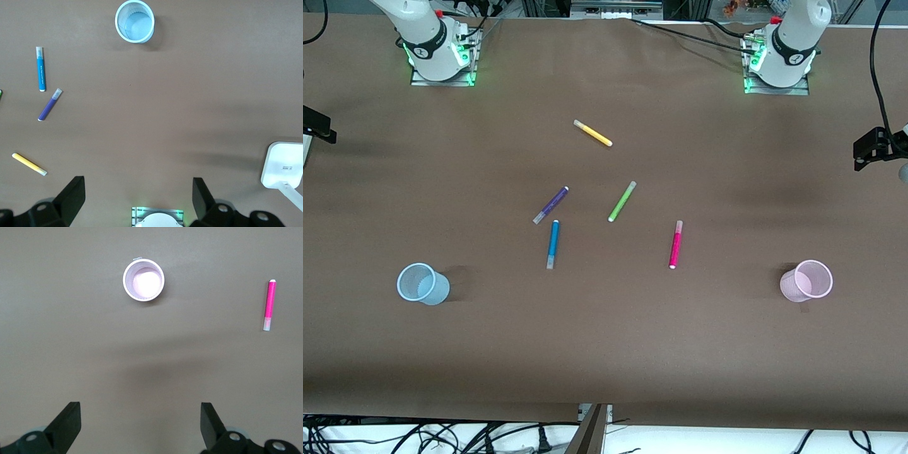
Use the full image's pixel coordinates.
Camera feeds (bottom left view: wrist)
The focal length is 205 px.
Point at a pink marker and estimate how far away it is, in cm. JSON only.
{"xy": [269, 305], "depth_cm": 51.8}
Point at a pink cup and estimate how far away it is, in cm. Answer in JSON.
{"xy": [143, 279], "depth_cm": 50.2}
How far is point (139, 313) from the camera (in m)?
0.542
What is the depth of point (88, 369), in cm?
57.6
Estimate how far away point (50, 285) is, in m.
0.536
